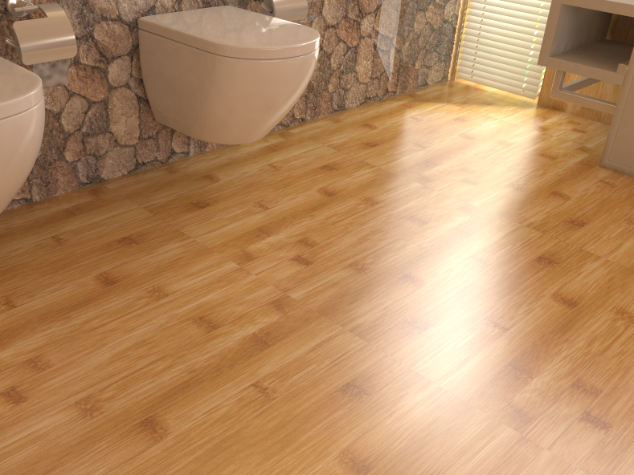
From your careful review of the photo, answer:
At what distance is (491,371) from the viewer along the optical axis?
1.59 m

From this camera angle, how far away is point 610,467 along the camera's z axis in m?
1.36

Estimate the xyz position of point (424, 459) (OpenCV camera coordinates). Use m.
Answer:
(0.20, 0.42, 1.34)

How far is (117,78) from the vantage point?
216cm

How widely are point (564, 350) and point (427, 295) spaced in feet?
1.15

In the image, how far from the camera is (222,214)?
216cm

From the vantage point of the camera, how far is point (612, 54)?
2807 mm

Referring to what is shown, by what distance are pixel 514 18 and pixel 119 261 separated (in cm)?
228

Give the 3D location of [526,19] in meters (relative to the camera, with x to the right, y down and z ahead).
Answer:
(0.93, -0.97, 3.25)

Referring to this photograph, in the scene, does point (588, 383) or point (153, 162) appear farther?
point (153, 162)

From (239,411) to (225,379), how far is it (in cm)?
10

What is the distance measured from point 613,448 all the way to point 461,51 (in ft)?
8.18

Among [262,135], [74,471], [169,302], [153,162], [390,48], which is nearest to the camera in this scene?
[74,471]

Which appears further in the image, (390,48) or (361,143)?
(390,48)

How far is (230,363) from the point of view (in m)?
1.54

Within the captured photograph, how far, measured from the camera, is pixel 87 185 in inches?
87.5

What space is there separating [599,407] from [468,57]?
2.36m

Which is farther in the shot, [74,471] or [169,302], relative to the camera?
[169,302]

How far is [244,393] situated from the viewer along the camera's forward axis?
146 centimetres

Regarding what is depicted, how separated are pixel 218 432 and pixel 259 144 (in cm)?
151

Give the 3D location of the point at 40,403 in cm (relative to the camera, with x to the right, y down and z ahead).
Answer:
(-55, 33, 138)

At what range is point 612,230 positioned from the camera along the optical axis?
225cm

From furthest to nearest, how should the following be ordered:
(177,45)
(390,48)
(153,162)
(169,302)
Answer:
(390,48) → (153,162) → (177,45) → (169,302)
